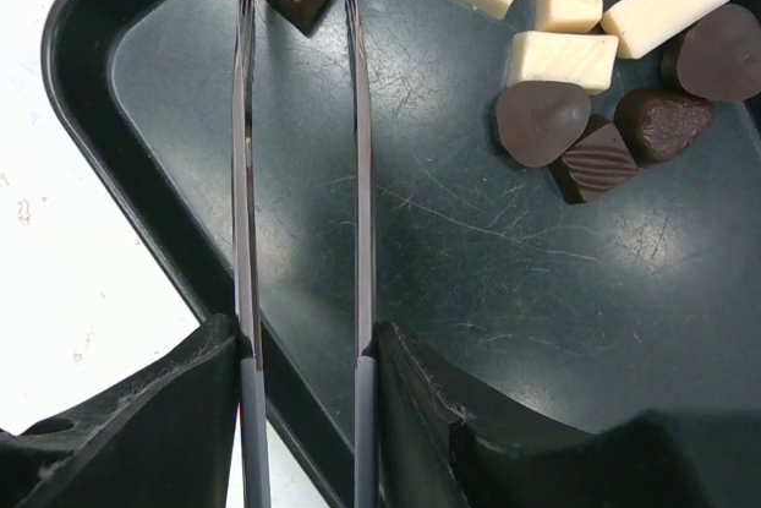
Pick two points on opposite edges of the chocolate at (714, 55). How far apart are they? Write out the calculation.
Real size: about 3.3 cm
Endpoints: (693, 24), (744, 99)
Size in pixels = sqrt((744 - 693)^2 + (99 - 24)^2) = 91 px
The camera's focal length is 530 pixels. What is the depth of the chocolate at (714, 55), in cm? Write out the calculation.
Distance from the camera = focal length * real size / size in pixels = 530 * 3.3 / 91 = 19.2 cm
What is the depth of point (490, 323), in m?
0.231
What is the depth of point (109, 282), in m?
0.244
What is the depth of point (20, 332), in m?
0.253
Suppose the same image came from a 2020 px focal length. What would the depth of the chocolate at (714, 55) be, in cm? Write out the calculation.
Distance from the camera = focal length * real size / size in pixels = 2020 * 3.3 / 91 = 73.3 cm
